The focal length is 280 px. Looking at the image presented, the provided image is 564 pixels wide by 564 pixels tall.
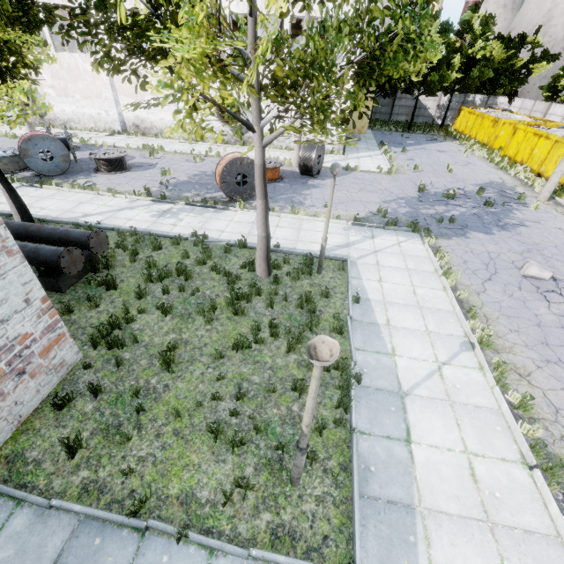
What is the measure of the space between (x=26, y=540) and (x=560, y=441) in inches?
350

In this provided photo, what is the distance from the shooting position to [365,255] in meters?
10.4

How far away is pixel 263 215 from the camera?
784 cm

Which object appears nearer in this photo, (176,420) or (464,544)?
(464,544)

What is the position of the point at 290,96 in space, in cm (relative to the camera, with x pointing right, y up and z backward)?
(16, 349, -530)

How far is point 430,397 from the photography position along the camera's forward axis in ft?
19.4

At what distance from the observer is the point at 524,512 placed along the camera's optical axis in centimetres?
442

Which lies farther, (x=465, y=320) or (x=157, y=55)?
(x=465, y=320)

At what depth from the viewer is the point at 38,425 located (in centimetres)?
510

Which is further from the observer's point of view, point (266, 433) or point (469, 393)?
point (469, 393)

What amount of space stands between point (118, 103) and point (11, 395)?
85.4ft

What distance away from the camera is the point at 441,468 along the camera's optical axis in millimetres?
4863

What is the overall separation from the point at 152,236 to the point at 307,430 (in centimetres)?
963

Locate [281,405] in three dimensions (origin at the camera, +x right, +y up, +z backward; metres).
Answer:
(-0.01, -2.47, -5.62)

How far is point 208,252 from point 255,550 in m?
7.57

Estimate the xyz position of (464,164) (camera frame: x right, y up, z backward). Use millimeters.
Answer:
(14225, 9152, -21938)

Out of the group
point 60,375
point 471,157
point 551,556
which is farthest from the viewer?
point 471,157

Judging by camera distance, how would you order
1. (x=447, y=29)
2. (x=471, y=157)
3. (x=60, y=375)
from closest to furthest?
(x=60, y=375) → (x=471, y=157) → (x=447, y=29)

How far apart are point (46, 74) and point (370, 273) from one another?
30335 millimetres

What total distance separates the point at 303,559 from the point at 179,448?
2503mm

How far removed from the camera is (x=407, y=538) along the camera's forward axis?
4.11 m

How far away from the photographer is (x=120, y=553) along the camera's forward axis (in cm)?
383

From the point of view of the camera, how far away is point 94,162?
58.3 ft
